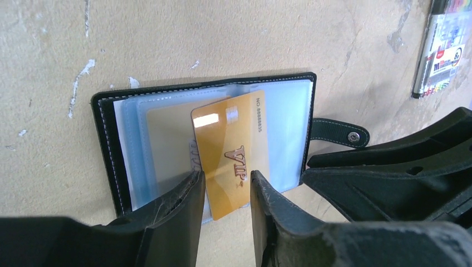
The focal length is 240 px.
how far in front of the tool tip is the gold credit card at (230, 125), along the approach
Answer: Something like 2.8 centimeters.
